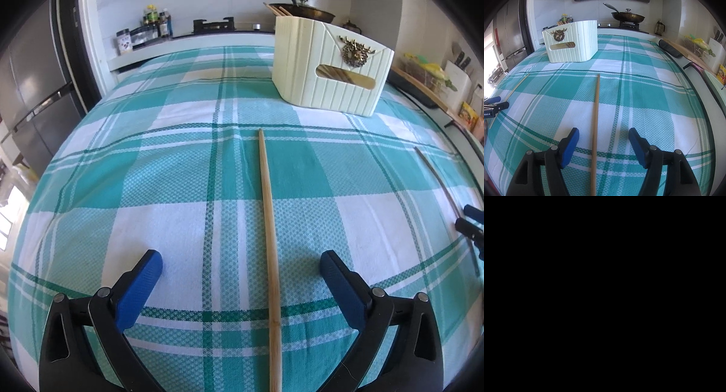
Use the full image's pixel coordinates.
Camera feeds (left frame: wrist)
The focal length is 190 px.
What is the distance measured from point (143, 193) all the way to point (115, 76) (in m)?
0.716

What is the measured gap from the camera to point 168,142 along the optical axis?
0.174 metres

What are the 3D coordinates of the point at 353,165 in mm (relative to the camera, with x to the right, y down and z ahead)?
(111, -34, 157)

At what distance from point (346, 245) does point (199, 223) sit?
0.342 ft

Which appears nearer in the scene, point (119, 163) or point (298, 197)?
point (298, 197)

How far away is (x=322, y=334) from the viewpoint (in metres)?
0.080

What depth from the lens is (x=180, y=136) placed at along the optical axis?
0.585 ft

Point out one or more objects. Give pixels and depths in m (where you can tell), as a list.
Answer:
- cream ribbed utensil box (329, 70): 0.171 m
- fridge (33, 90)

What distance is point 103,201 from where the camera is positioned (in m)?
0.133

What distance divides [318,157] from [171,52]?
2.094 ft

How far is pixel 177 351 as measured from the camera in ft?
0.247

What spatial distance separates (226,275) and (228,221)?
0.122 feet

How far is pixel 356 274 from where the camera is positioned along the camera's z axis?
2.94 inches

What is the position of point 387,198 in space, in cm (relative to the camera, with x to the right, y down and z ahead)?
(13.6, -0.1, 13.4)

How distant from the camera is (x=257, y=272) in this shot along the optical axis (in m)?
0.105

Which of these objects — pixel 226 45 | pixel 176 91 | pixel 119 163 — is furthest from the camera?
pixel 226 45

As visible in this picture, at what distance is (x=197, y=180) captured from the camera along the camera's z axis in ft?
0.474

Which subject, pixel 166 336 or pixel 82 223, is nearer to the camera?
pixel 166 336
